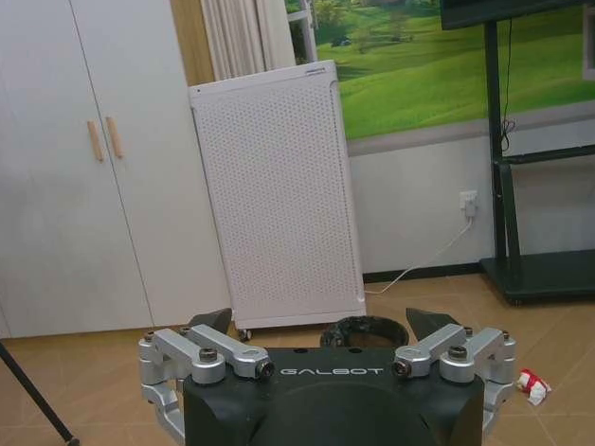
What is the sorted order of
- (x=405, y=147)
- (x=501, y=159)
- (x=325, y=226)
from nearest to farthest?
(x=325, y=226)
(x=501, y=159)
(x=405, y=147)

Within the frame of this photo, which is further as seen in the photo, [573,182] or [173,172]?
[573,182]

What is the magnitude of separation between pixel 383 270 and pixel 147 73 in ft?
4.698

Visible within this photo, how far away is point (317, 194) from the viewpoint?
140.3cm

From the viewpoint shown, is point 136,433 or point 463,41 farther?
point 463,41

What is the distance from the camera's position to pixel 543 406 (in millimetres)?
980

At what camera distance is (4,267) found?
1721 millimetres

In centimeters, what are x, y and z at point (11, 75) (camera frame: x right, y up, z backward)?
(-115.1, 59.6, -150.3)

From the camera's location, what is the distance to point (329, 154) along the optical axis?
4.480 ft

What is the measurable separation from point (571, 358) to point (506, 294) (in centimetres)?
35.7

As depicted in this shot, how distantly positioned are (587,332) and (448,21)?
4.155 feet

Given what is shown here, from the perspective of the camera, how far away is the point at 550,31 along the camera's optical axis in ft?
5.295

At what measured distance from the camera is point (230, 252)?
1505mm

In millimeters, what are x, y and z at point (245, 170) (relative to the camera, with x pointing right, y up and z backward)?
(-196, 198, -1422)

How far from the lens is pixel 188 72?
1450 millimetres

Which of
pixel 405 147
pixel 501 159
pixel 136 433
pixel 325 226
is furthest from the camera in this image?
pixel 405 147

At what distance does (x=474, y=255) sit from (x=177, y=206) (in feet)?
4.780

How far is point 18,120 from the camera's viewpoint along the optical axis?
154.4cm

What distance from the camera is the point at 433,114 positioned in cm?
176.5

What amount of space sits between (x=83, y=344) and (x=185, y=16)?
155.5 centimetres

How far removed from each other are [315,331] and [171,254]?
0.694 m

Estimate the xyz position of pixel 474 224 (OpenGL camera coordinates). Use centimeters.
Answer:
(88.6, -0.9, -184.8)

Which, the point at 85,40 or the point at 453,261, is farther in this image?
the point at 453,261
